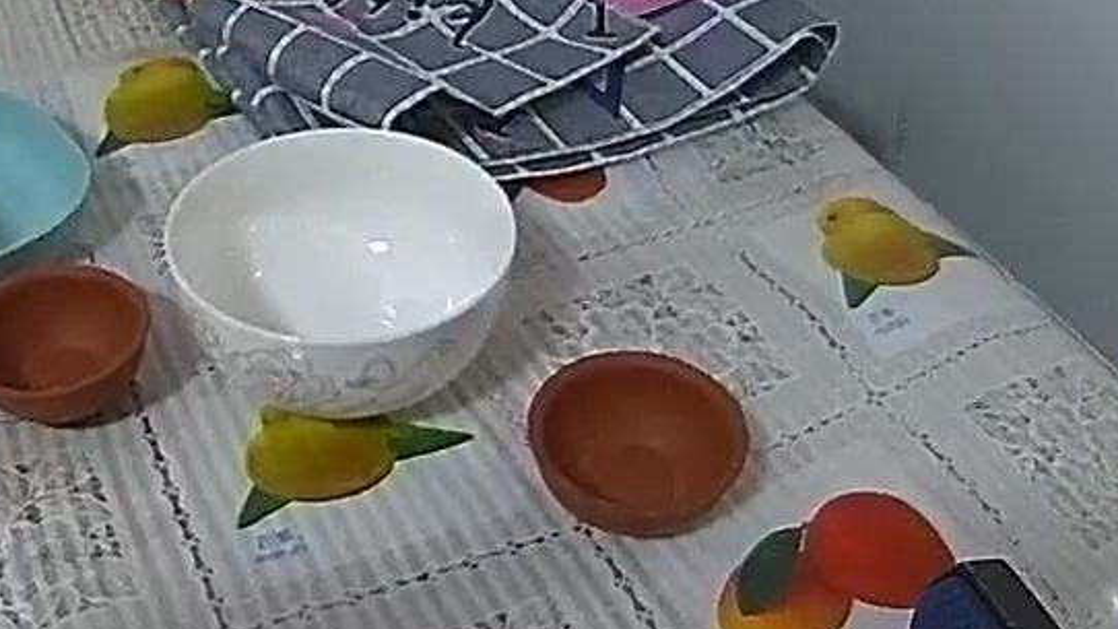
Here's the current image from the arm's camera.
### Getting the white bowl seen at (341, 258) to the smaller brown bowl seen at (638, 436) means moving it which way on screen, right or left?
Right.

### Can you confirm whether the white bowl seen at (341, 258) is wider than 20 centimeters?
Nope.

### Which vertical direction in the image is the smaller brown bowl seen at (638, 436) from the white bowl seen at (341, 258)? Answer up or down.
Down.

